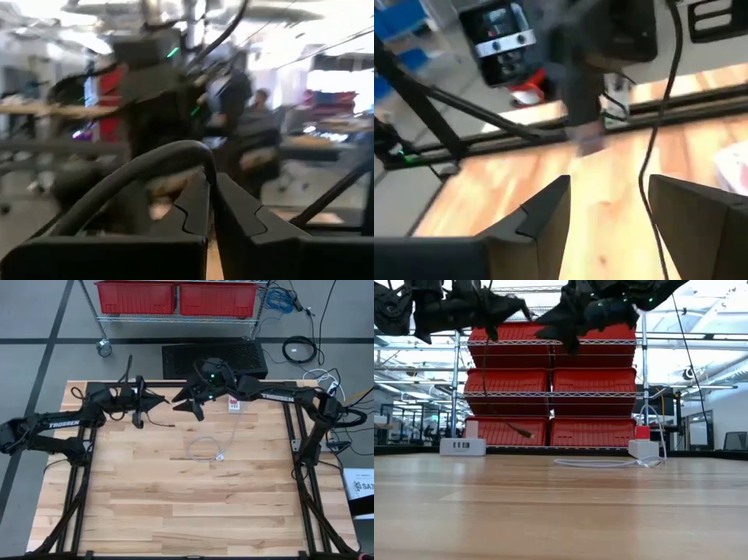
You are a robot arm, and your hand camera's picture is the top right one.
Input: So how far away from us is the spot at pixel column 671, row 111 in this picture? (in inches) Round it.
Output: Roughly 20 in from the viewpoint.
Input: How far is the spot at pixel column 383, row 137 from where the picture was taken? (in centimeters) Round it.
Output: 76 cm, roughly.
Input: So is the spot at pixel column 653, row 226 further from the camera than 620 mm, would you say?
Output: Nope
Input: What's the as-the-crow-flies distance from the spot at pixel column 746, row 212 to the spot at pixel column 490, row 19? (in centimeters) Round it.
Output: approx 18 cm
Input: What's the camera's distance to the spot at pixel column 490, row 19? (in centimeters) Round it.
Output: It's about 17 cm away.
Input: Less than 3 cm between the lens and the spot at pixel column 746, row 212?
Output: Nope
